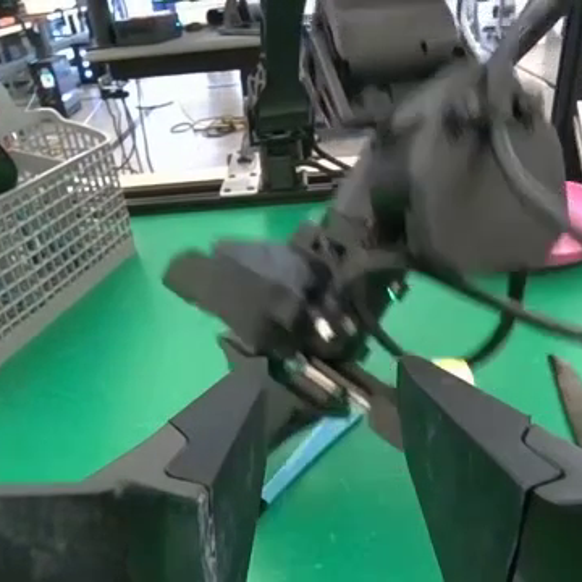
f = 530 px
jaw tips to the dark blade near 579,404 forward along the approach axis: 20.2cm
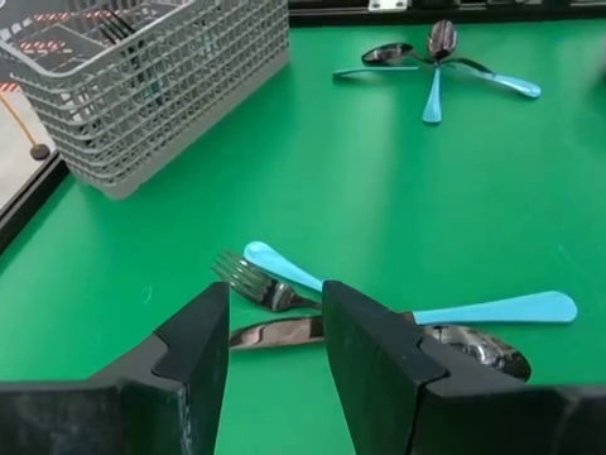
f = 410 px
jaw tips to the dark fork near 261,290 forward along the approach axis: 17.5cm
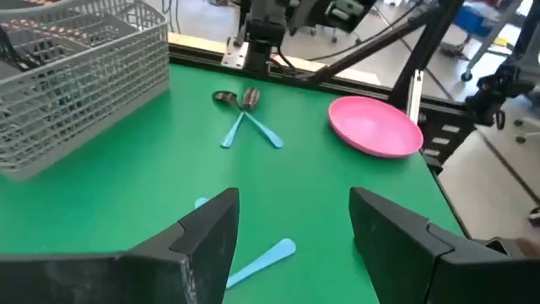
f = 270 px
jaw tips to the light blue handle near 283,248 forward along the approach axis: 18.8cm
